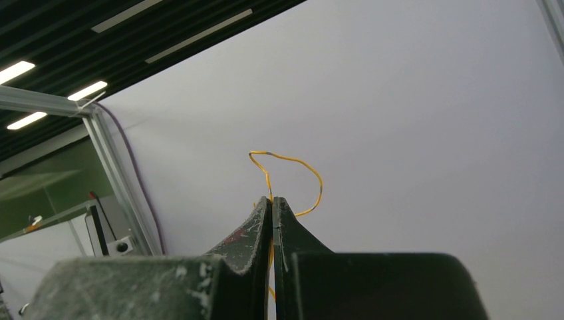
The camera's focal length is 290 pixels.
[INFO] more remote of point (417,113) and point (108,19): point (108,19)
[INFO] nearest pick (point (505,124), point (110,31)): point (505,124)
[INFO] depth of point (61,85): 2.51 m
